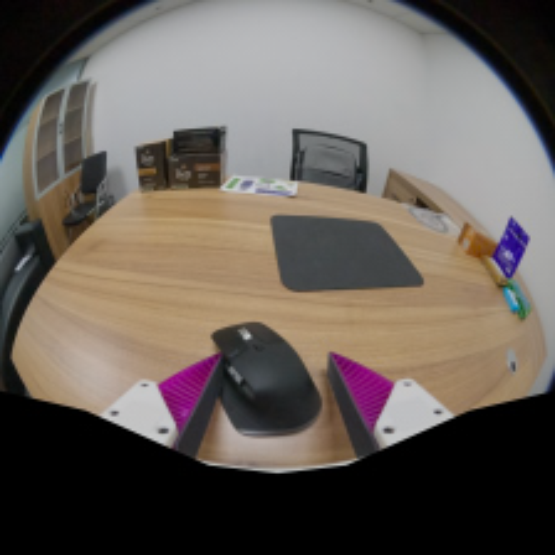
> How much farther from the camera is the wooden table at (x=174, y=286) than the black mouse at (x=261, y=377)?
roughly 11.9 centimeters
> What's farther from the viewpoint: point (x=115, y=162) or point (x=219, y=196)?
point (x=115, y=162)
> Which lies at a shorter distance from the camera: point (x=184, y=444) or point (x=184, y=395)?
point (x=184, y=444)
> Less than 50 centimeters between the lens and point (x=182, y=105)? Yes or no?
no
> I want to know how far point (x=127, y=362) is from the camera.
roughly 17.5 centimeters
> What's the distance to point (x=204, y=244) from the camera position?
roughly 33.8 centimeters
